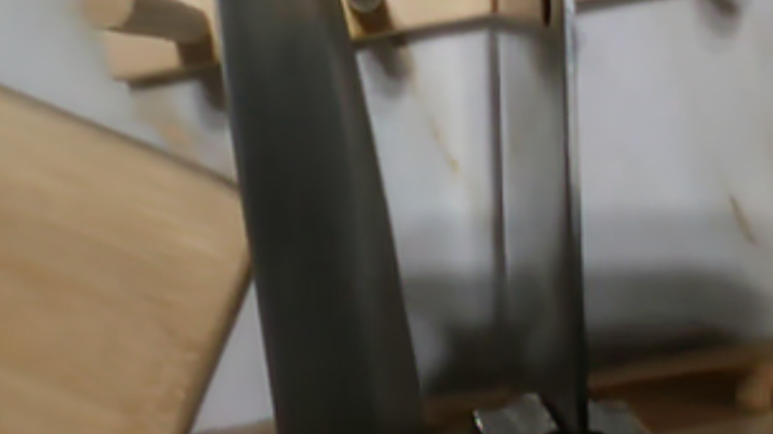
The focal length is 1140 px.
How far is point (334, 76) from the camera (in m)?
0.258
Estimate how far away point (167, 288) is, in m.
0.275
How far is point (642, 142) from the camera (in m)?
0.294
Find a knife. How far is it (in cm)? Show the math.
Location: (329, 271)
Edges: (230, 121), (362, 99)
Size in pixels = √((362 − 230)² + (121 − 99)²) = 134 px
Real size ≈ 3.1 cm
Depth = focal length × real size / size in pixels = 1140 × 3.1 / 134 = 26.4 cm
